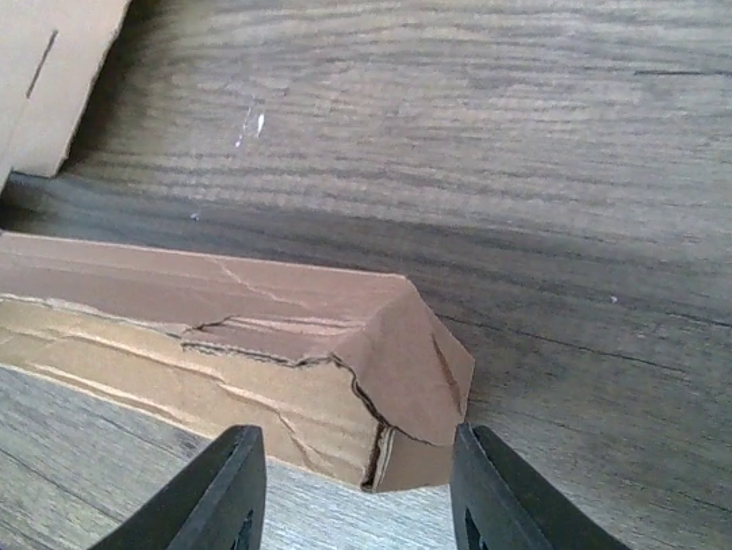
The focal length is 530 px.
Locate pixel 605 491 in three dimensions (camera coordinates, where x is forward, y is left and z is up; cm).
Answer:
(19.1, -8.6, -7.7)

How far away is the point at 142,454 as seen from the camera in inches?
10.31

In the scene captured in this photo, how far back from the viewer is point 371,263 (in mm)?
248

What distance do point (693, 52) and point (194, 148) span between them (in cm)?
25.6

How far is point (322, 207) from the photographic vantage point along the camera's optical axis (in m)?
0.266

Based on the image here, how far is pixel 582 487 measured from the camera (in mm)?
194

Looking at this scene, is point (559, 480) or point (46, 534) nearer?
point (559, 480)

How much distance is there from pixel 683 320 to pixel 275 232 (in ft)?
0.605

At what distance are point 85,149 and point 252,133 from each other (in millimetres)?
132

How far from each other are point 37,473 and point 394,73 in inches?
11.37

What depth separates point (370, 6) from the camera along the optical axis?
293 mm

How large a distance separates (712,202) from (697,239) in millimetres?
16

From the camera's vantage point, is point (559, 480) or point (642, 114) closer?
point (559, 480)

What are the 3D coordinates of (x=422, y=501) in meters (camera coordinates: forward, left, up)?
(0.211, -0.022, -0.090)

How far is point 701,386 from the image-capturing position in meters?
0.190

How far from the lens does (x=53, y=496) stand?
274 mm

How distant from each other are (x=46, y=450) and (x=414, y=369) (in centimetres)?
25.4

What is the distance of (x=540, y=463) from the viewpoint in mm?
201

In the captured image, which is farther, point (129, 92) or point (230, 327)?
point (129, 92)

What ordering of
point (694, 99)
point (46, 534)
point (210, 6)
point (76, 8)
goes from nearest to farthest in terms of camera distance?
point (694, 99) < point (46, 534) < point (210, 6) < point (76, 8)

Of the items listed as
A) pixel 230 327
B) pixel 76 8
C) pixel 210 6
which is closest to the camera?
pixel 230 327

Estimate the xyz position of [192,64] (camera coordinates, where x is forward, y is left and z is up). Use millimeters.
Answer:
(331, 111, 135)

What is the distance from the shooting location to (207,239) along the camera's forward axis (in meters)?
0.285
